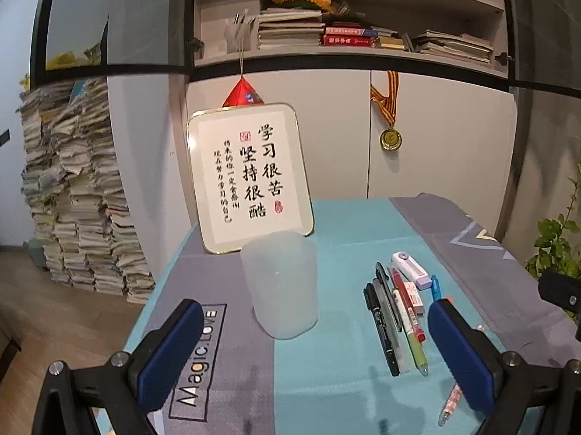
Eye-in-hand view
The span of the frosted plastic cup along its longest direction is 11 centimetres.
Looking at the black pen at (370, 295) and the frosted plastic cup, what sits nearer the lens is the frosted plastic cup.
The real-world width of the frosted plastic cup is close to 7 centimetres.
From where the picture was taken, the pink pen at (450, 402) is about 18 centimetres away.
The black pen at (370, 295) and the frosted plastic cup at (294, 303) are 11 centimetres apart.
